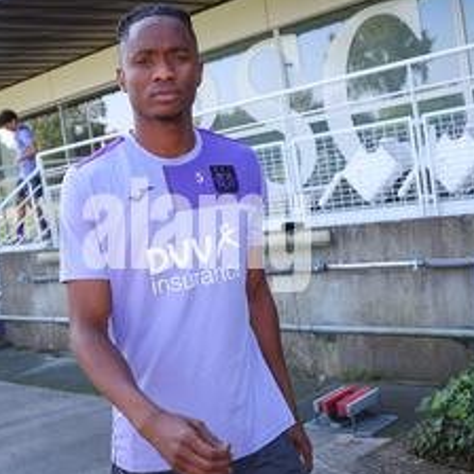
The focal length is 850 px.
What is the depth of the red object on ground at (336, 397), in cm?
544.1
